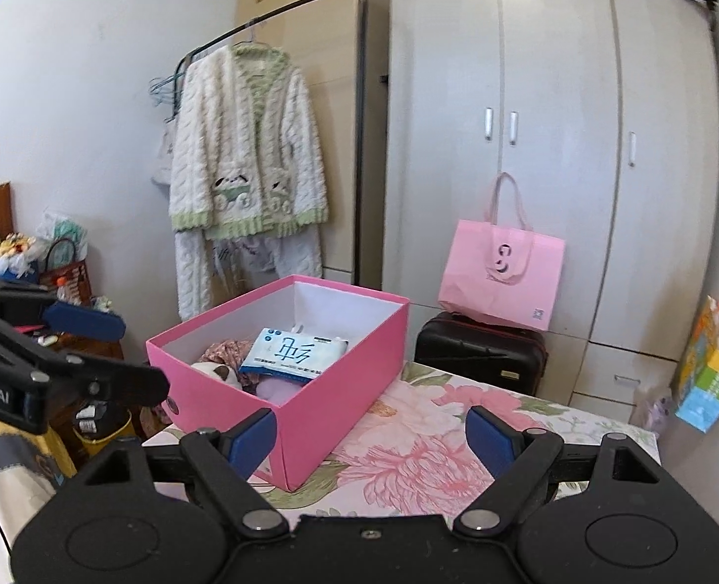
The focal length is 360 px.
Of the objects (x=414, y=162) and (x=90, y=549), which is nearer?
(x=90, y=549)

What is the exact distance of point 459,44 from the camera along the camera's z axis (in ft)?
2.965

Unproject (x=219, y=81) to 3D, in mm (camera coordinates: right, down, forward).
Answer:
(-424, -649, 931)

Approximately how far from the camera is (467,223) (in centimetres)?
101.2

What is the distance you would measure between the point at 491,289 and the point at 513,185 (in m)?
0.318

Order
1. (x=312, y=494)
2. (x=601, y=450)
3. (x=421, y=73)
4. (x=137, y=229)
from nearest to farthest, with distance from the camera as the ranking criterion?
1. (x=601, y=450)
2. (x=312, y=494)
3. (x=421, y=73)
4. (x=137, y=229)

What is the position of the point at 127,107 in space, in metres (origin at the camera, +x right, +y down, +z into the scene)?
(-0.969, -0.802, 1.181)

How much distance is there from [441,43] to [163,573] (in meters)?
1.234

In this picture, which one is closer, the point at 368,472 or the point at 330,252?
the point at 368,472

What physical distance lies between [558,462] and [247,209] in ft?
3.712

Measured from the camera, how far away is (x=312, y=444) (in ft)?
1.082

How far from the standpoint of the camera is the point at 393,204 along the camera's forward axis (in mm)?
1156

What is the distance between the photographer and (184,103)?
3.007ft

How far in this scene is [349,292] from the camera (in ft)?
1.814

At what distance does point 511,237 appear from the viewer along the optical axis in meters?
0.946

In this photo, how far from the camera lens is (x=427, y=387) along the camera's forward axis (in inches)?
19.57

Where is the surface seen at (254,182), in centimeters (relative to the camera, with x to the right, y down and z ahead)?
(-32.7, -34.9, 108.8)

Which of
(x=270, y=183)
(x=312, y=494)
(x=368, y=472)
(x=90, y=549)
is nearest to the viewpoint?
(x=90, y=549)

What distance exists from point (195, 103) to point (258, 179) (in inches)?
12.78

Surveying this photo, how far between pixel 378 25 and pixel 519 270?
113.1 centimetres

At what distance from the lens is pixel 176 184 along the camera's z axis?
94.9cm

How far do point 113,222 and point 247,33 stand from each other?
3.011ft

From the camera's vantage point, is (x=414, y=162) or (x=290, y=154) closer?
(x=414, y=162)
